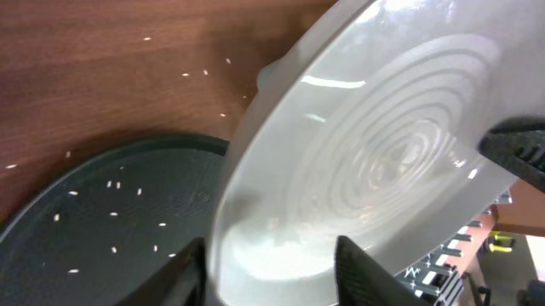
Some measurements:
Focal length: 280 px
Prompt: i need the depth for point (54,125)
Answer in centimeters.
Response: 27.5

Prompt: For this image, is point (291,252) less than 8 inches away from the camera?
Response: Yes.

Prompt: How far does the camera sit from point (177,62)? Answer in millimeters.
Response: 350

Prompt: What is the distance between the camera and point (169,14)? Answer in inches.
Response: 13.8

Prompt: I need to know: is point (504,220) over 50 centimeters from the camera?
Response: Yes.

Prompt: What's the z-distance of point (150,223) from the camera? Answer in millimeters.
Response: 307

